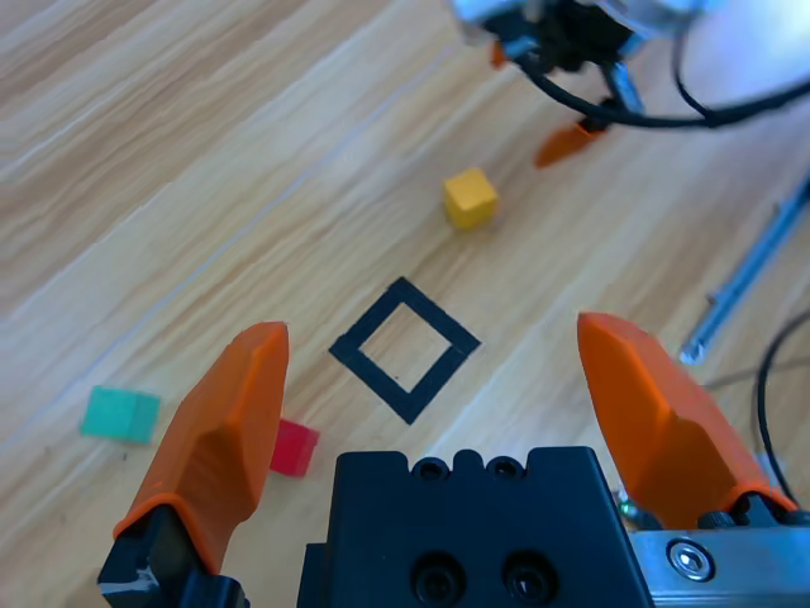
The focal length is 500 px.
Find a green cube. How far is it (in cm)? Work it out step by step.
Location: (119, 414)
Opposite edges: (116, 438), (124, 390)
Size in pixels = sqrt((124 - 116)^2 + (438 - 390)^2) = 49 px
True size: about 3.8 cm
Depth = focal length * true size / size in pixels = 500 * 3.8 / 49 = 38.8 cm
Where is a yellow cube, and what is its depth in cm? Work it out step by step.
Location: (471, 196)
Opposite edges: (458, 175), (482, 223)
Size in pixels = sqrt((482 - 458)^2 + (223 - 175)^2) = 54 px
True size: about 5.5 cm
Depth = focal length * true size / size in pixels = 500 * 5.5 / 54 = 50.9 cm
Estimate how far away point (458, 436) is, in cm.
43.9
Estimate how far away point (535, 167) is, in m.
0.533
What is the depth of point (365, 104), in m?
0.563
